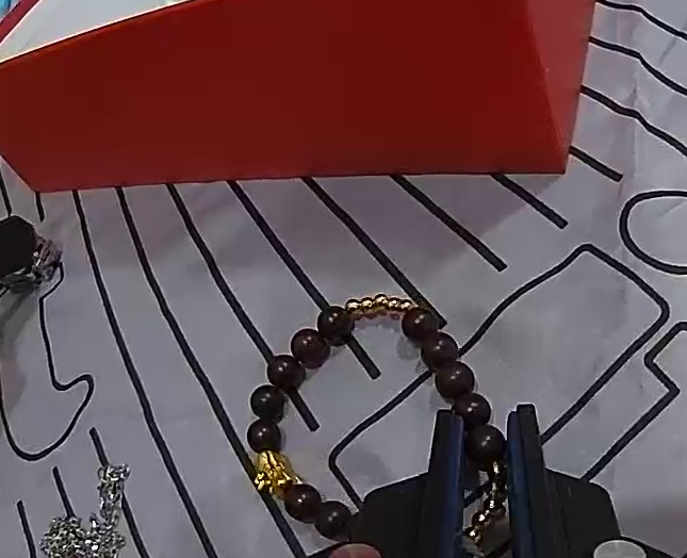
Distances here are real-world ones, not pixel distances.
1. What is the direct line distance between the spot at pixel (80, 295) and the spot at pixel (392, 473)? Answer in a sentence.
Taking depth into account, the spot at pixel (80, 295) and the spot at pixel (392, 473) are 13.2 cm apart.
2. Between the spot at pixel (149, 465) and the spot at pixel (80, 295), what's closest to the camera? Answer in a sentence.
Of the two, the spot at pixel (149, 465) and the spot at pixel (80, 295), the one nearest the camera is the spot at pixel (149, 465).
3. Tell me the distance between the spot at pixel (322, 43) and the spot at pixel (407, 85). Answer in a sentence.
In the real scene, the spot at pixel (322, 43) and the spot at pixel (407, 85) are separated by 2.2 cm, point to point.
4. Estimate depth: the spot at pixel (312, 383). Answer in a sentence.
In camera coordinates, the spot at pixel (312, 383) has a depth of 15.3 cm.
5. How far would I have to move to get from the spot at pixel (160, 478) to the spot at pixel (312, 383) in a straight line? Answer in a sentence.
A straight line from the spot at pixel (160, 478) to the spot at pixel (312, 383) would be 4.8 cm long.
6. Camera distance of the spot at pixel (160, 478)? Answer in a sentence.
The spot at pixel (160, 478) is at a depth of 15.8 cm.
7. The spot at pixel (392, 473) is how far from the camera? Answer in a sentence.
Looking through the camera, the spot at pixel (392, 473) is about 13.3 cm away.
